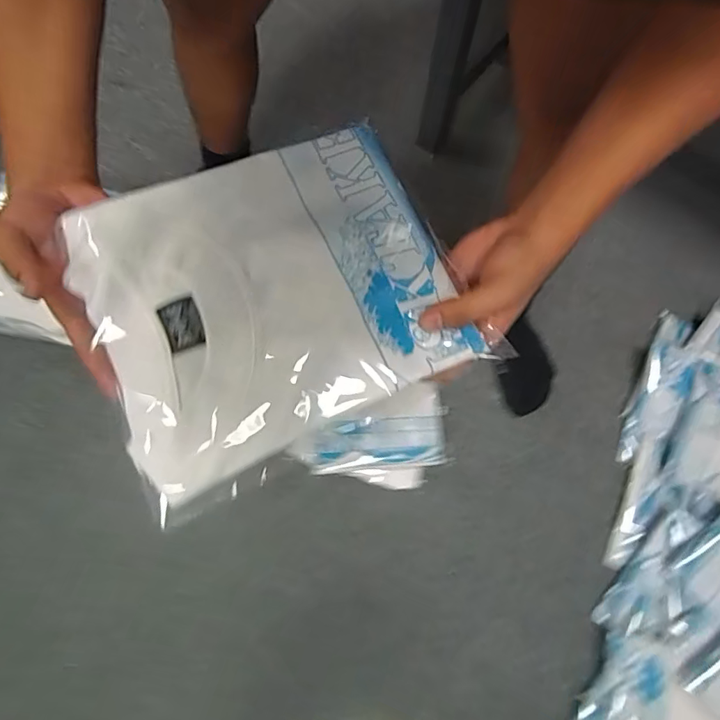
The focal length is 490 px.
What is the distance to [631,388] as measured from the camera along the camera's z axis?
36.43 inches

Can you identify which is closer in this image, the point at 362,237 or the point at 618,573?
the point at 362,237

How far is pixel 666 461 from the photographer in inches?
33.26

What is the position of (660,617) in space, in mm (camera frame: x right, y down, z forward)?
(464, 397, 762)

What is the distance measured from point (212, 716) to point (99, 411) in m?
0.546

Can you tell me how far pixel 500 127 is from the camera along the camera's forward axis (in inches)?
43.48

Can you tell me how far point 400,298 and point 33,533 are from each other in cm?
78.9

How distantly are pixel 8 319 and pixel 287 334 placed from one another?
0.812 meters

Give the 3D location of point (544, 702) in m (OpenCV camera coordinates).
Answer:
(0.280, 0.520, 0.749)

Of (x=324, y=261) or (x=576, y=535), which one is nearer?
(x=324, y=261)

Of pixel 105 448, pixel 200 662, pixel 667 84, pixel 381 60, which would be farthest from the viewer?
pixel 381 60

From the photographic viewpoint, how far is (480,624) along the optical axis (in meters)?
0.807

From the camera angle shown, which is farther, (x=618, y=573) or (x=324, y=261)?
(x=618, y=573)

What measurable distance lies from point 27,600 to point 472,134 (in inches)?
48.72

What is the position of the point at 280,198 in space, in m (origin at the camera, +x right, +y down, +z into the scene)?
(-0.063, -0.128, 0.393)

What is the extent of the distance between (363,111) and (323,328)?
3.130 ft

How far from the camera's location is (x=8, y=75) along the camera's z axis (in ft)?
1.141

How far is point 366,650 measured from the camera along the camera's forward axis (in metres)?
0.790

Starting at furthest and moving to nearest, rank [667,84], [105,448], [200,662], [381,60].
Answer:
1. [381,60]
2. [105,448]
3. [200,662]
4. [667,84]

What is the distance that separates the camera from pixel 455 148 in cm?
113.3

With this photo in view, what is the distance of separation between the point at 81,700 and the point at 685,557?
0.987 metres

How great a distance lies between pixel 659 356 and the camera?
88.8 centimetres

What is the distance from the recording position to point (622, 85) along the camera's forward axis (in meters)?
0.352
